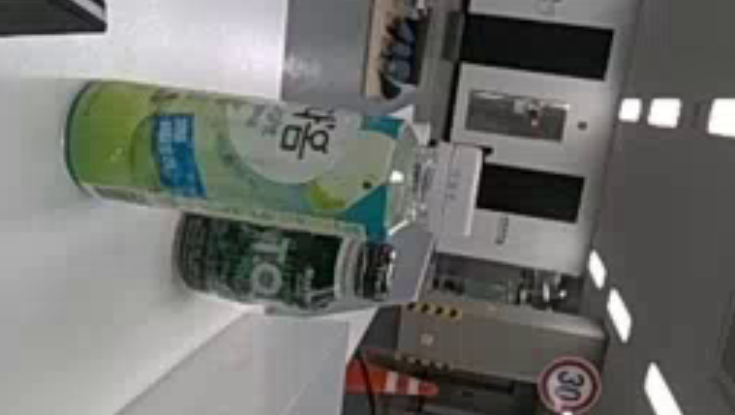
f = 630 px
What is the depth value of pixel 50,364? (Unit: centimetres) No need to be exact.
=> Roughly 31cm from the viewpoint.
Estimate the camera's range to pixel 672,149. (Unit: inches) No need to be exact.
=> Maybe 262in.
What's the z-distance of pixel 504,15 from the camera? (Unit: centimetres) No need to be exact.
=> Estimated at 1066cm.
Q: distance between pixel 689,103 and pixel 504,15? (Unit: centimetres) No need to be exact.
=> That's roughly 493cm.
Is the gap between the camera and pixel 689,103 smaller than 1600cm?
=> Yes.
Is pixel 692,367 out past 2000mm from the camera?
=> Yes.
